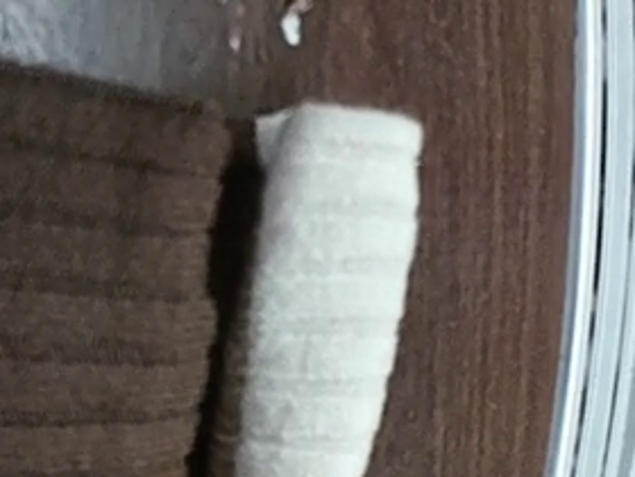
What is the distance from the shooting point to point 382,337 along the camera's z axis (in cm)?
9.1

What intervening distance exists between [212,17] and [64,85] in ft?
0.074

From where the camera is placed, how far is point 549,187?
0.561 ft

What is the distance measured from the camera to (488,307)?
152 millimetres

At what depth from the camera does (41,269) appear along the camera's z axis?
0.073 m

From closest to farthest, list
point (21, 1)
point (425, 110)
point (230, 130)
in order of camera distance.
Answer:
1. point (21, 1)
2. point (230, 130)
3. point (425, 110)

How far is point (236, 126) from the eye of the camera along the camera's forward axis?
92 millimetres

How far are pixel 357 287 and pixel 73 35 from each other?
0.042 m

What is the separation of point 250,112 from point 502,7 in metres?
0.075

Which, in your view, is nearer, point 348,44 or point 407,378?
point 348,44

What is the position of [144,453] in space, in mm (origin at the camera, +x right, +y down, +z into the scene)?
(-20, 25, 85)

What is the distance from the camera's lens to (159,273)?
3.28 inches

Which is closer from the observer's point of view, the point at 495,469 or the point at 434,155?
the point at 434,155

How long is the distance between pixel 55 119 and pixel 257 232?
0.026 meters

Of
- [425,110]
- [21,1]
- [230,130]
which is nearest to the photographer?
[21,1]

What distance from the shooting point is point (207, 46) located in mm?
89

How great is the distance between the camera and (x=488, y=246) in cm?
15.0

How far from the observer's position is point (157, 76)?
0.276 ft

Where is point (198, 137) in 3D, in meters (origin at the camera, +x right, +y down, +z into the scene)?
(-0.014, -0.011, 0.085)

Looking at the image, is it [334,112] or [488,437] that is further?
[488,437]

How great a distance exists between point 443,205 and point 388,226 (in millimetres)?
46

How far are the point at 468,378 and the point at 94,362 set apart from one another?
9.0 centimetres

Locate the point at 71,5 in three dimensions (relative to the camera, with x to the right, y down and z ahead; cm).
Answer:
(-2.5, -2.4, 7.4)
